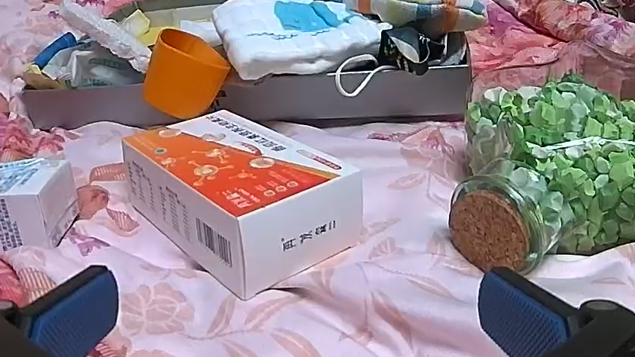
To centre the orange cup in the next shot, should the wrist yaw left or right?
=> left
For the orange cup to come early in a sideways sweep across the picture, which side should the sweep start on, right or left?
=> left
